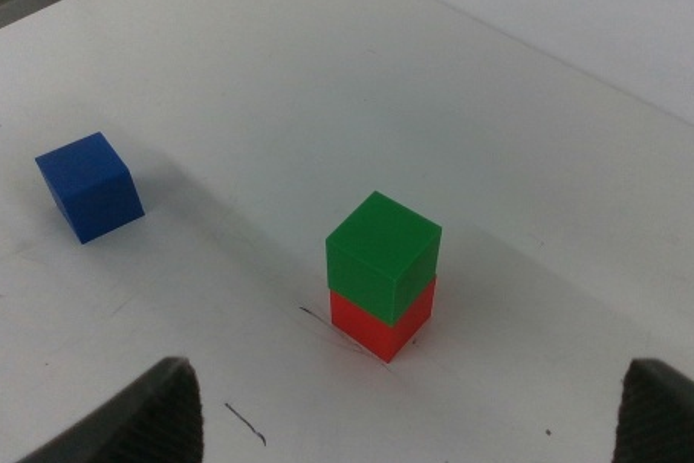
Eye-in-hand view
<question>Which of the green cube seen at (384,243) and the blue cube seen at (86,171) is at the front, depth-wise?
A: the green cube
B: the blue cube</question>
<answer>A: the green cube</answer>
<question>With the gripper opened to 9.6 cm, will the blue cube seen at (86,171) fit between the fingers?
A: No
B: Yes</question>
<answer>B: Yes</answer>
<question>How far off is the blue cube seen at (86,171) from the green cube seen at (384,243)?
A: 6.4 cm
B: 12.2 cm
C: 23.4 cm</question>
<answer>C: 23.4 cm</answer>
